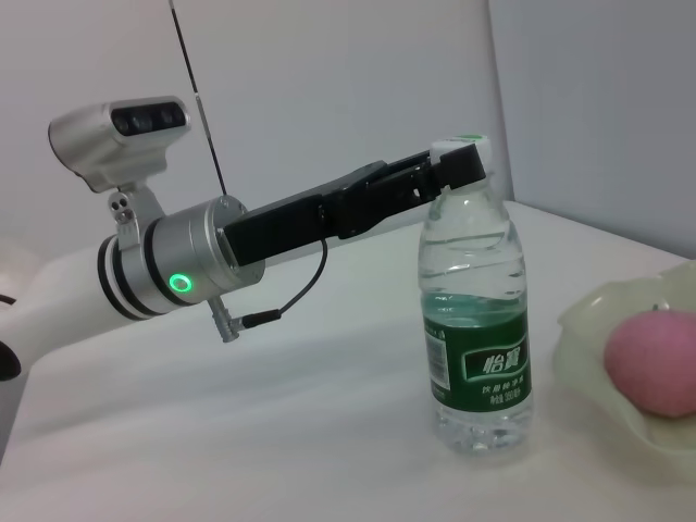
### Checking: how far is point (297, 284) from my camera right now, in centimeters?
70cm.

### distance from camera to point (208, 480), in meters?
0.41m.

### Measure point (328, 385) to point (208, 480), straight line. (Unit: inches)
5in.

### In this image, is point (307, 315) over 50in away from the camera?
No.

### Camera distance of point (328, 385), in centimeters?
49cm.

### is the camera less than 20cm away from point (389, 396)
No.

